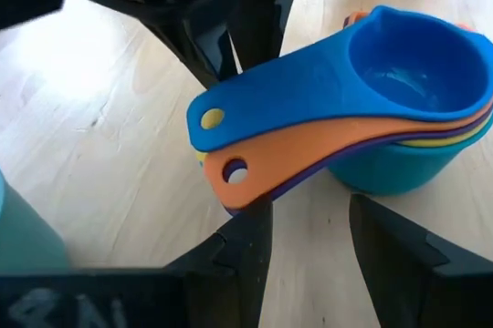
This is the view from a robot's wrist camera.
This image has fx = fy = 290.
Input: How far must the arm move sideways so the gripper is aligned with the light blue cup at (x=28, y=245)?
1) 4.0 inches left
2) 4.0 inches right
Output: 1) 4.0 inches left
